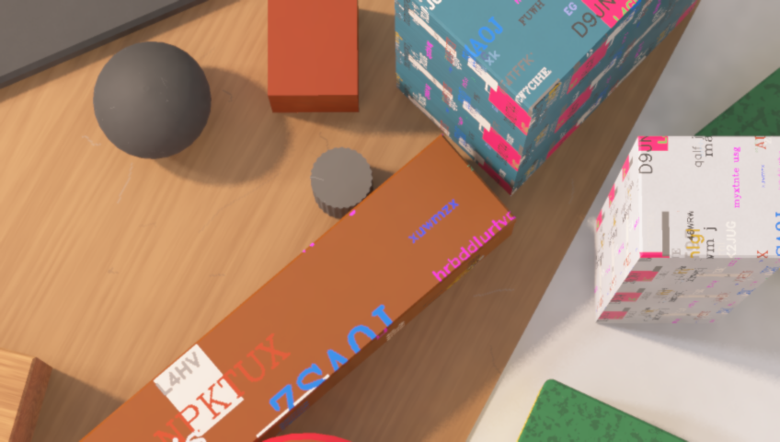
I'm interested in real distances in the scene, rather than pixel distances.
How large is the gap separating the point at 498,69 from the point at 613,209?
0.095 meters

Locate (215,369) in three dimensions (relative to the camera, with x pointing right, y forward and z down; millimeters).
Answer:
(-61, 894, 52)

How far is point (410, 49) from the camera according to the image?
0.858 m

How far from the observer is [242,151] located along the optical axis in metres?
0.945

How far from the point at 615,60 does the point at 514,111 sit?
2.97 inches

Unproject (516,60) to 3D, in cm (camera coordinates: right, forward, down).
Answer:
(3.9, 78.0, -4.9)

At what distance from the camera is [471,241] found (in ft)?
2.954

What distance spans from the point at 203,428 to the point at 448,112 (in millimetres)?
140

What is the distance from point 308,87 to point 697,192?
202 mm

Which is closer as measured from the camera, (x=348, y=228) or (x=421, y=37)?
(x=421, y=37)

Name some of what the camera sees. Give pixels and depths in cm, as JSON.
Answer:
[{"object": "ball", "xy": [152, 99], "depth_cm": 90.5}, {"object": "cap", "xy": [340, 180], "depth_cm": 91.6}]

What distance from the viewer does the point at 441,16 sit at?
2.566 ft

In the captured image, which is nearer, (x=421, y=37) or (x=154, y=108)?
(x=421, y=37)

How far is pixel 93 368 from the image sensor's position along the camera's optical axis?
3.063 feet

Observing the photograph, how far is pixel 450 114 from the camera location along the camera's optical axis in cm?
90.2

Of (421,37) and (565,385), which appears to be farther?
(565,385)

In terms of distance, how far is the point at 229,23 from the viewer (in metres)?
0.952

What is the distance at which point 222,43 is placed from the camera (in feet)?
3.120
